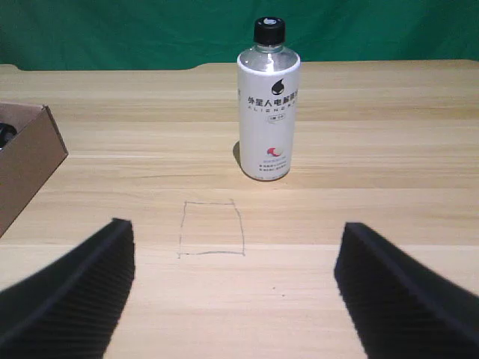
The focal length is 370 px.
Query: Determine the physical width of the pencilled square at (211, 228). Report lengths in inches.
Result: Just about 2.7 in.
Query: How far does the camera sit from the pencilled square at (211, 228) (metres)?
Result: Depth: 0.408 m.
